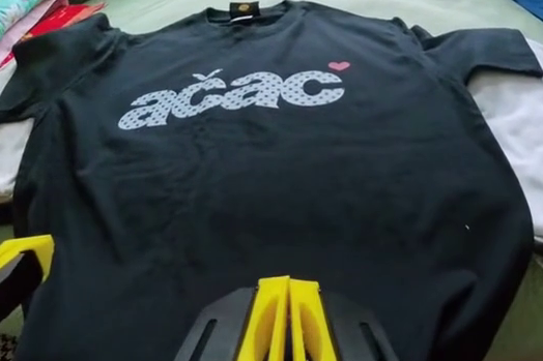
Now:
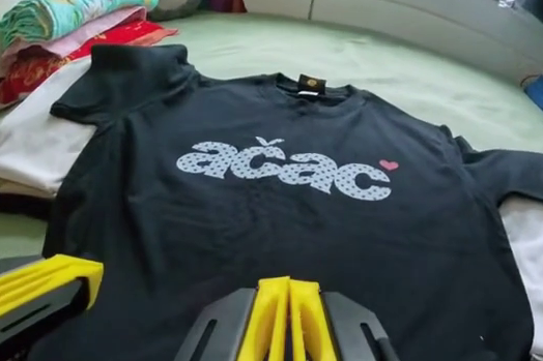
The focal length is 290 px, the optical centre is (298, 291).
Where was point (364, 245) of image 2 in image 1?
[322, 151]
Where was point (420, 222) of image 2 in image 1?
[381, 115]
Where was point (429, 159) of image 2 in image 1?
[383, 52]
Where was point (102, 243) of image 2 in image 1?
[64, 225]
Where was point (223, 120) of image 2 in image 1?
[158, 69]
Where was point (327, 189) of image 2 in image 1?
[275, 104]
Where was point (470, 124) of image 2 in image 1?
[428, 14]
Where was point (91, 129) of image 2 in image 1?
[30, 122]
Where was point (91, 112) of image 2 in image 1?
[26, 106]
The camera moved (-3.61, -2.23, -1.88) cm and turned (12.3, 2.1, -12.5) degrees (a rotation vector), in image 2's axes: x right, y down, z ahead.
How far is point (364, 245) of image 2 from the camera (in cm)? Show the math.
Same point in image 1: (322, 151)
Lens distortion: too large to triangulate
Estimated depth ≈ 31.8 cm
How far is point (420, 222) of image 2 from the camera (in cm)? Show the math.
Same point in image 1: (381, 115)
Lens distortion: too large to triangulate
Estimated depth ≈ 33.7 cm
